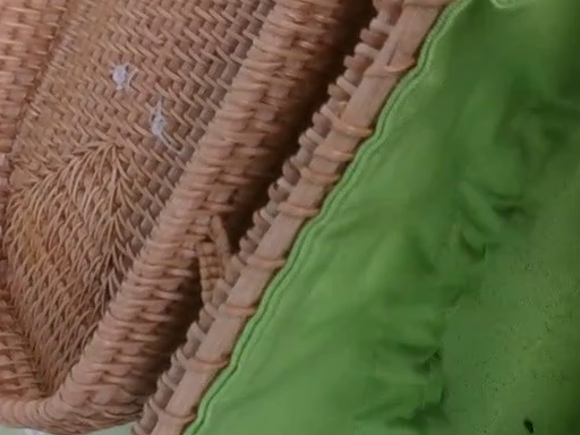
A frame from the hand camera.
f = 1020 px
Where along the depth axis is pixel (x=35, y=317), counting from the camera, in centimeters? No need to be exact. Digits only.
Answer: 29
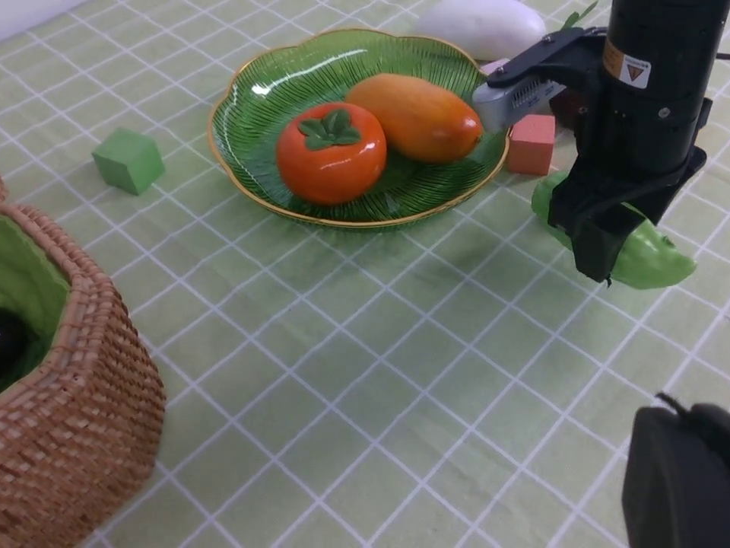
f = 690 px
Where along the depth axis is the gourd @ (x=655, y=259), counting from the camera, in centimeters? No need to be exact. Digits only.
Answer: 40
